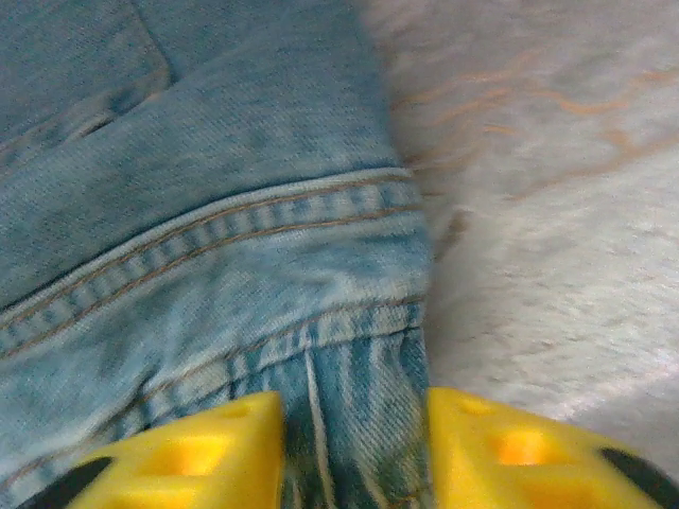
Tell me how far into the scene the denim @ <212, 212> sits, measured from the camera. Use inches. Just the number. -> 4.2
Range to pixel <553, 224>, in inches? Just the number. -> 4.6
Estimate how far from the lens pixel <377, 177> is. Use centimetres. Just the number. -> 10.0
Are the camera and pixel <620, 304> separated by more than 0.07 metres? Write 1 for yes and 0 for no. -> 1
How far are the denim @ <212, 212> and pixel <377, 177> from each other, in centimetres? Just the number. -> 4.3
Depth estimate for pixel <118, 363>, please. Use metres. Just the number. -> 0.109
